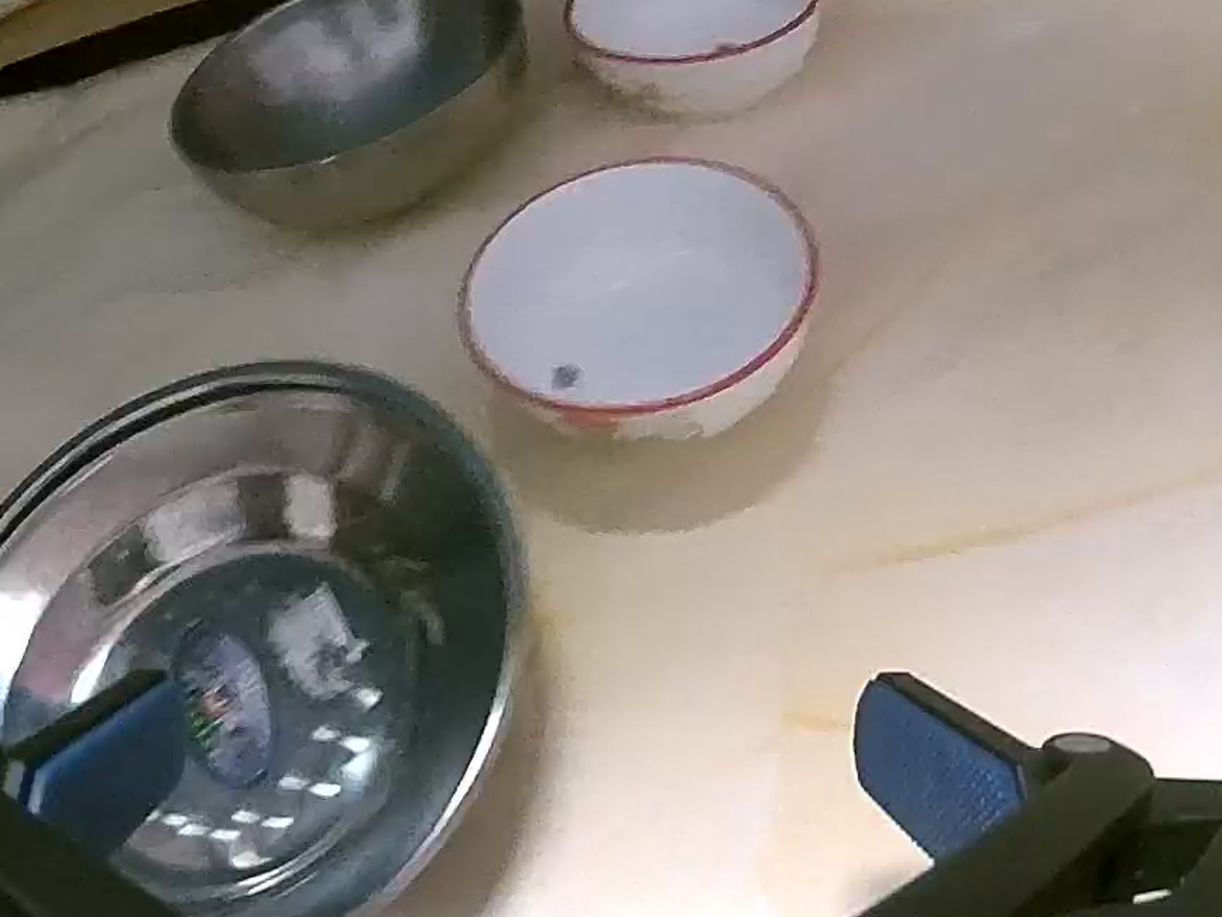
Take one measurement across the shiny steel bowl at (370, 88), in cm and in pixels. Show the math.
Actual size ~ 11.1 cm
Opposite edges: (205, 181), (519, 12)
Apparent size = sqrt((519 - 205)**2 + (181 - 12)**2) = 357 px
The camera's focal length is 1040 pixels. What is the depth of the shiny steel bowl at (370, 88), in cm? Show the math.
Depth = focal length * actual size / apparent size = 1040 * 11.1 / 357 = 32.3 cm
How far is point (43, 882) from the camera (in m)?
0.064
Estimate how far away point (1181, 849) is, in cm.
7.2
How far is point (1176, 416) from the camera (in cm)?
18.5
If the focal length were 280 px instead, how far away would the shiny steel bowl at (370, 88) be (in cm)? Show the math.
Depth = focal length * actual size / apparent size = 280 * 11.1 / 357 = 8.7 cm
